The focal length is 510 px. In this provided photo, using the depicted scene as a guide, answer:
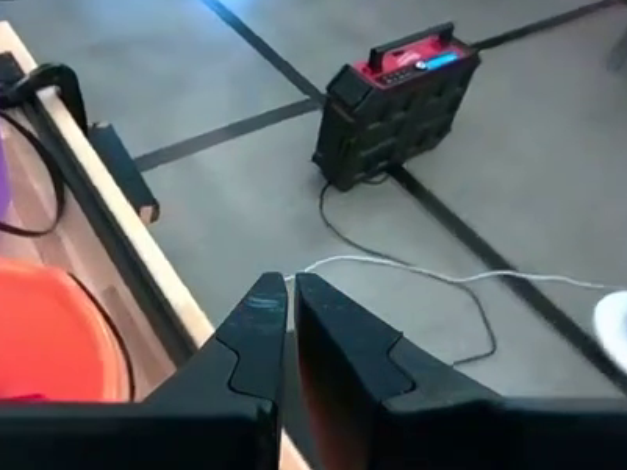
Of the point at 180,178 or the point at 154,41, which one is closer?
the point at 180,178

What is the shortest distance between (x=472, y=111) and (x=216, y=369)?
222.1 cm

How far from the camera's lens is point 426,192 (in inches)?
70.15

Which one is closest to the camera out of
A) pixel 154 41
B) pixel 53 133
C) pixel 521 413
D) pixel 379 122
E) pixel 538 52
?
pixel 521 413

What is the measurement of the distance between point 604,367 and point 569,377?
0.11 meters

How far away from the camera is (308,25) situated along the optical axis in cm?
236.7

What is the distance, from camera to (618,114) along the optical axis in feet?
7.43

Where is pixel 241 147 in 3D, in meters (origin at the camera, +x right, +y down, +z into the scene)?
(-0.258, -0.311, 1.776)

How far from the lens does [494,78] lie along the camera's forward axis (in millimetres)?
2304

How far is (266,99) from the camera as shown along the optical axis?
197.5 centimetres

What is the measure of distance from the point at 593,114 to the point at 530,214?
0.76m

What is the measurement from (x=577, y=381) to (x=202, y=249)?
106.7 centimetres

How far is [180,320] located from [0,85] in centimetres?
36.5

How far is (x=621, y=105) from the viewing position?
2313 millimetres

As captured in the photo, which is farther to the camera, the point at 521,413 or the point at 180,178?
the point at 180,178

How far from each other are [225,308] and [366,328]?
1.33m

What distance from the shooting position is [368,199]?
1.72m

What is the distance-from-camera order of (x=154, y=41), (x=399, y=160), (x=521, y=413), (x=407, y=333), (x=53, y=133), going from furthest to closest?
(x=154, y=41) > (x=399, y=160) > (x=407, y=333) > (x=53, y=133) > (x=521, y=413)

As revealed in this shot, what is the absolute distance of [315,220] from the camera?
161.8 centimetres

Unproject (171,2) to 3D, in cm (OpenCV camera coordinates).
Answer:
(-68.5, -112.5, 234.0)

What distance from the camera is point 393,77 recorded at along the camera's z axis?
147.7 centimetres

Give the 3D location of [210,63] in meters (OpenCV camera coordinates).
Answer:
(-0.435, -0.723, 2.074)

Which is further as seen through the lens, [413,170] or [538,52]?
[538,52]
